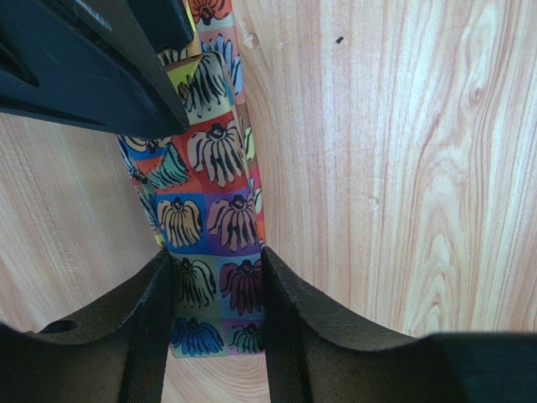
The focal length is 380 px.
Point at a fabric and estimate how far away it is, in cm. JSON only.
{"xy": [193, 169], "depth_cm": 10.9}
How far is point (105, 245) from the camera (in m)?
0.154
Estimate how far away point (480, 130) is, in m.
0.130
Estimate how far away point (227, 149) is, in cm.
10.6
